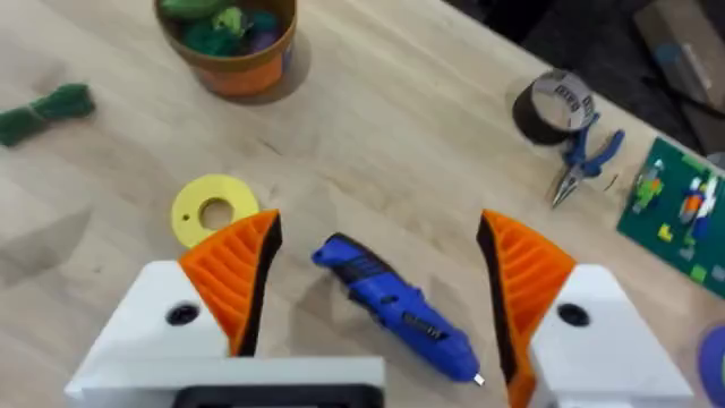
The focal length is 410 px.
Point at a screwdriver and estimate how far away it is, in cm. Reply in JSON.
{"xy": [393, 300], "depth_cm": 42.1}
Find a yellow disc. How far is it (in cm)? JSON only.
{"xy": [212, 187], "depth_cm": 44.6}
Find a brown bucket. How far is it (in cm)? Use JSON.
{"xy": [235, 75], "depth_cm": 42.4}
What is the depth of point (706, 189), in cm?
55.3
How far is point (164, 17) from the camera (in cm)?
41.0
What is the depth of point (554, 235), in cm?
51.2
